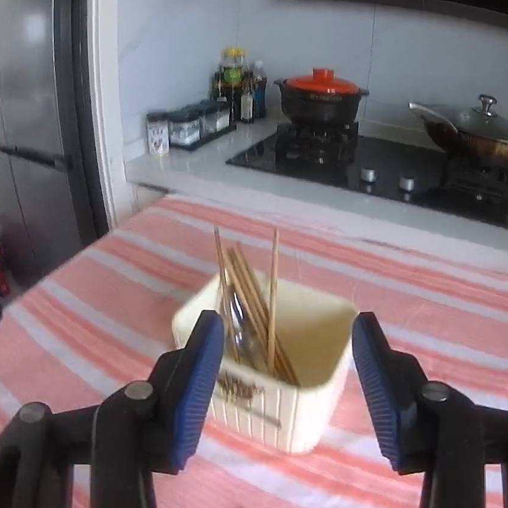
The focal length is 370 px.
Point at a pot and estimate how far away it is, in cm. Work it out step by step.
Position in the image: (321, 98)
Endpoints: (280, 94), (360, 99)
Span in the image = sqrt((360 - 280)^2 + (99 - 94)^2) = 80 px
True span: about 20.6 cm
Depth = focal length * true span / span in the image = 370 * 20.6 / 80 = 95.3 cm
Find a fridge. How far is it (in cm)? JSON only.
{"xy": [25, 38], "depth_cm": 78.1}
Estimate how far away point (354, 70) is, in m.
1.124
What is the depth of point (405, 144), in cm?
110.1
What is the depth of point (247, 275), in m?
0.412
